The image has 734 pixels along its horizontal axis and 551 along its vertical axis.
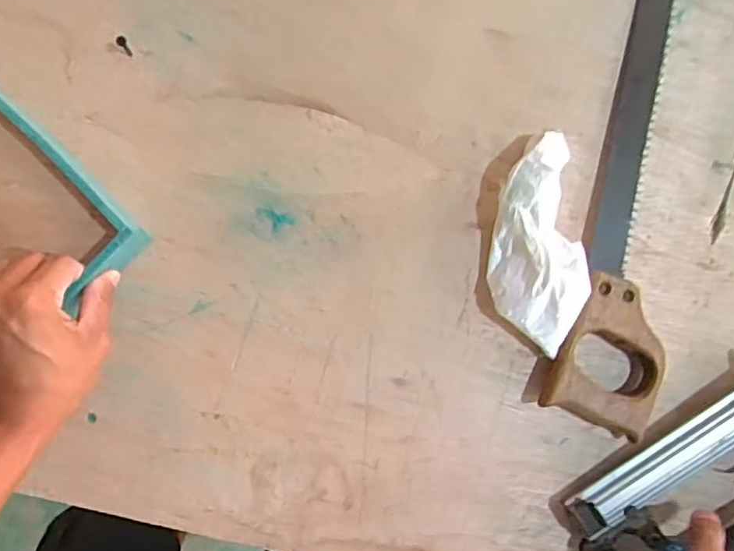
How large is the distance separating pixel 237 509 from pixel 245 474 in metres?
0.029

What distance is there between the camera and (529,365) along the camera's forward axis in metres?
0.502

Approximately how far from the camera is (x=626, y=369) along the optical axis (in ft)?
1.655

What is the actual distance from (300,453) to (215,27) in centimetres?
33.8

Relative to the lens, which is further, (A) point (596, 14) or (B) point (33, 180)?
(A) point (596, 14)

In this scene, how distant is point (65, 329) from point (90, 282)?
0.182 ft

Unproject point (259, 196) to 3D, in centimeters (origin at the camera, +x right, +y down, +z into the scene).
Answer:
(-8.5, -6.0, 49.3)

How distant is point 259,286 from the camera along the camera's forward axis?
1.612 feet

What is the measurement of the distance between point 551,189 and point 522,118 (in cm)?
7.4

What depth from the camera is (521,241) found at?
0.477 metres

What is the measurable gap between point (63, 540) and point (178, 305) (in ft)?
1.306

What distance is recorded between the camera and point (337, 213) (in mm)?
496

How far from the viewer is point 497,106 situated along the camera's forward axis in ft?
1.665

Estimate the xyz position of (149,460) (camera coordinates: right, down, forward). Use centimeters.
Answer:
(-17.6, 15.0, 48.5)

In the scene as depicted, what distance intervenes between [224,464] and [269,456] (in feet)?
0.118

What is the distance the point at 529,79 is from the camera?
1.675 ft

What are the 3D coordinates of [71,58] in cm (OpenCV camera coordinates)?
(-22.4, -16.1, 48.9)

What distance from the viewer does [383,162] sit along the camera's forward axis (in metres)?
0.499

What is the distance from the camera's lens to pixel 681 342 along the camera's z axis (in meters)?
0.509

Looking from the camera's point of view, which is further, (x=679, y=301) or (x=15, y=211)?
(x=679, y=301)
